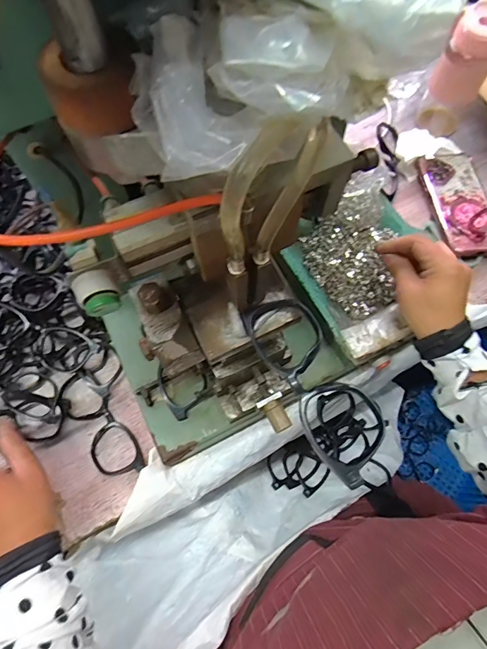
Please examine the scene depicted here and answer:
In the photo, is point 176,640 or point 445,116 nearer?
point 176,640

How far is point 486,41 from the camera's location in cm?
48.8

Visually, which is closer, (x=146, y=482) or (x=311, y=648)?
(x=311, y=648)

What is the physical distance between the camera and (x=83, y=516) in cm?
41.4

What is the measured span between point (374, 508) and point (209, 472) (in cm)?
22.6

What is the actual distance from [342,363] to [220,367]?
15.2cm

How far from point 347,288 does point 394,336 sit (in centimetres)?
7.2

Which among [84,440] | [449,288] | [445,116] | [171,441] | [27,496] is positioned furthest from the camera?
[445,116]

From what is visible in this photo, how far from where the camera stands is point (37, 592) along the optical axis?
301 mm

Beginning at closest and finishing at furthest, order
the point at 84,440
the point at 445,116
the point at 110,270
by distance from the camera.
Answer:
1. the point at 110,270
2. the point at 84,440
3. the point at 445,116

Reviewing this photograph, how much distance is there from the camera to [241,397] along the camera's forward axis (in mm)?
391

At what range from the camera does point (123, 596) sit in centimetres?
46.6

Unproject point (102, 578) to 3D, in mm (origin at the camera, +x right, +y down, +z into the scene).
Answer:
(-166, 300, 472)

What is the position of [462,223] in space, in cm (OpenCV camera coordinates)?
(28.3, -13.0, 51.6)

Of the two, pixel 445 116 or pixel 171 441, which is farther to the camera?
pixel 445 116

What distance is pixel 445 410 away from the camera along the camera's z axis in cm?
39.2

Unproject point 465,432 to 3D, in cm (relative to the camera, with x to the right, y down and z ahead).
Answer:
(21.1, 10.2, 37.9)

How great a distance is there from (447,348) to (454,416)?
0.248 feet

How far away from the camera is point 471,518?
0.318m

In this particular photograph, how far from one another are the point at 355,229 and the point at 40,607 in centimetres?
44.7

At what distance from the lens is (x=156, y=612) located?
0.455 metres

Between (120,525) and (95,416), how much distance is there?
115 mm

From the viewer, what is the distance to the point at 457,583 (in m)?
0.236
